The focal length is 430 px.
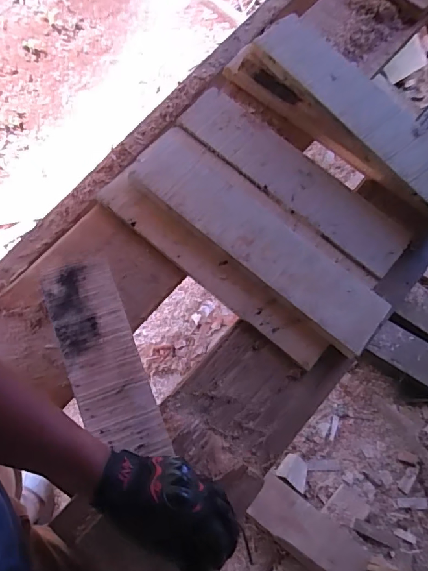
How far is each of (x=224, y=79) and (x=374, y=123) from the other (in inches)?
9.95

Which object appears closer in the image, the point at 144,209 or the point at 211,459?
the point at 211,459

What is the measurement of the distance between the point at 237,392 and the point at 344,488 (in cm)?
82.6

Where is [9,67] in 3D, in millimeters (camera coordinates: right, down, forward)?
(-1077, -1129, 2253)

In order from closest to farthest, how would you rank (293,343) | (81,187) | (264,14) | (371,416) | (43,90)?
(293,343), (81,187), (264,14), (371,416), (43,90)

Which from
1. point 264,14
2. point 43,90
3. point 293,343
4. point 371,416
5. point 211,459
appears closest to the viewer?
point 211,459

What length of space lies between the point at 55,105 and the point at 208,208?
2.108 m

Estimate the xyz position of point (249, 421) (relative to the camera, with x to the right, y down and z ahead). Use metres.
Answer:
(0.044, 0.176, 0.555)

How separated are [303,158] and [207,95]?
179 mm

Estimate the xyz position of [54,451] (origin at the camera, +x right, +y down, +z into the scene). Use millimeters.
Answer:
(-150, 156, 376)

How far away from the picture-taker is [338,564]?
3.436 ft

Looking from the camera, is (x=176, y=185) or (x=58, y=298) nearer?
(x=58, y=298)

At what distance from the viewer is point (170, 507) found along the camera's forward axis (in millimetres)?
383

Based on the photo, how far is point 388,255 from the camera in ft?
2.243

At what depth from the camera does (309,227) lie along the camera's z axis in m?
0.674

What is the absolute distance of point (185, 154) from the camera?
0.664 metres

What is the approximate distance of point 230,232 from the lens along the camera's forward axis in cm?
61.7

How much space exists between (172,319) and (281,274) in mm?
704

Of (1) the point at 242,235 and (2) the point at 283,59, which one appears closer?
(1) the point at 242,235

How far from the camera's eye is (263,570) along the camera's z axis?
105.0 cm

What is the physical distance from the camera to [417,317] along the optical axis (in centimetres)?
137.8

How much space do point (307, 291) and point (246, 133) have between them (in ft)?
0.876

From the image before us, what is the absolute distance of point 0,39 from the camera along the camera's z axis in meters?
2.303
